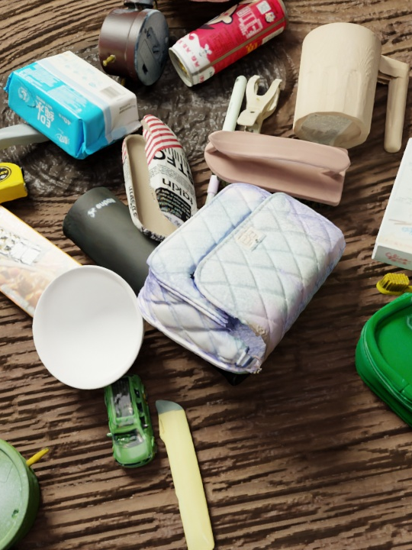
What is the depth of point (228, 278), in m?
0.607
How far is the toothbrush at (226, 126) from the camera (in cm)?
77.5
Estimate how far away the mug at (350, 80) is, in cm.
74.4
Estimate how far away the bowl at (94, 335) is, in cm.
69.6
